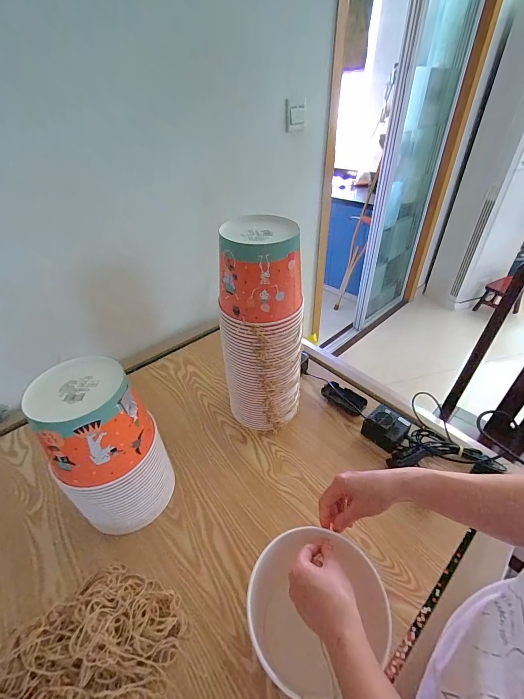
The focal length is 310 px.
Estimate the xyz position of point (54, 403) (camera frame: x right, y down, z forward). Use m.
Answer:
(-0.280, 0.073, 0.422)

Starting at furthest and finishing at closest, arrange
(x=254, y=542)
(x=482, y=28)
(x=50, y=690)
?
1. (x=482, y=28)
2. (x=254, y=542)
3. (x=50, y=690)

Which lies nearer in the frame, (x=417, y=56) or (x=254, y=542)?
(x=254, y=542)

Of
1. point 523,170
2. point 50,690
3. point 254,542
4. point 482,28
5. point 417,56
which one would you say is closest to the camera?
point 50,690

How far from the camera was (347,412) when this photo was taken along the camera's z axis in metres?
0.74

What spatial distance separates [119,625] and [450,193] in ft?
9.25

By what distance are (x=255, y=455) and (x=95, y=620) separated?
352 mm

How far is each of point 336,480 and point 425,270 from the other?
8.355 ft

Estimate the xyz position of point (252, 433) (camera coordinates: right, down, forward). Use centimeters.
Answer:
(-2.2, 19.0, 70.7)

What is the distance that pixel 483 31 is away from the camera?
1.68 m

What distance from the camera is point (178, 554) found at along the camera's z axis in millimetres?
524

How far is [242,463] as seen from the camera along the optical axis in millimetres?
656

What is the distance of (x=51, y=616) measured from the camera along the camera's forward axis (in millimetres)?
435

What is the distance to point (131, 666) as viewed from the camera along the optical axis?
0.41 meters

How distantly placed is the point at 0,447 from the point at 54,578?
0.35 m

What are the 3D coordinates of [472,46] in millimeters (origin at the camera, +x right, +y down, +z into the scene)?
(1147, -1655, 1710)

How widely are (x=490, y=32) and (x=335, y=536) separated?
2636 mm

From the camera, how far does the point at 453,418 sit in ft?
3.82

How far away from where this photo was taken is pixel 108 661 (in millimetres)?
401

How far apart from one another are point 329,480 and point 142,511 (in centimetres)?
35.6

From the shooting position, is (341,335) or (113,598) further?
(341,335)

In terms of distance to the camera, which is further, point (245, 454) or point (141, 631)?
point (245, 454)

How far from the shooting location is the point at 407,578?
49.4 cm
